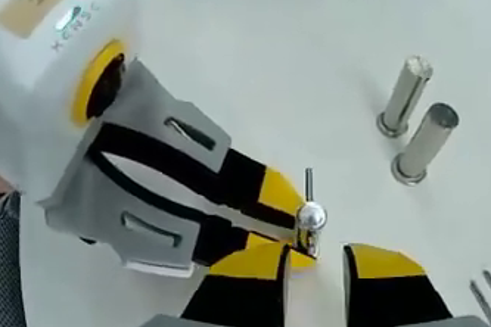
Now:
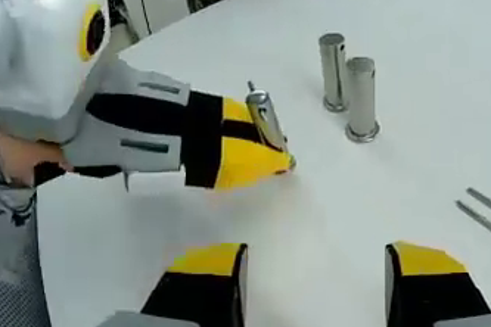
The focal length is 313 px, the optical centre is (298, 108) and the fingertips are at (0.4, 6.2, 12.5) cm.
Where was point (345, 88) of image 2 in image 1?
[411, 121]
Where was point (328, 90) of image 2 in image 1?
[389, 110]
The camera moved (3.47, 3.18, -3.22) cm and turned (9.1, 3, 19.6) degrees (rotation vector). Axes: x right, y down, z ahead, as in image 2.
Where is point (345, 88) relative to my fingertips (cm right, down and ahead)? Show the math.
Same point in image 1: (411, 121)
Lens distortion: small
With the camera's turn undone = (411, 121) rotated by (-9.1, -3, -19.6) degrees = (400, 134)
Shift in x = 400 - 345 = 55 px
Pixels from centre = 400 - 298 = 102 px
Depth = (focal length × move right - pixels from centre × move ahead) / shift = (313 × 3.47 - 102 × (-3.22)) / 55 = (1086.11 - (-328.44)) / 55 = 1414.55 / 55 = 25.7 cm
Right of the camera = (x - centre x) × depth / focal length = (345 - 298) × 25.7 / 313 = 3.9 cm
Down from the camera = (y - centre y) × depth / focal length = (88 - 108) × 25.7 / 313 = -1.6 cm
Offset = (right, down, depth) - fingertips = (3.9, -1.6, 25.7) - (0.4, 6.2, 12.5) = (3.5, -7.8, 13.2) cm
Between the fingers? no
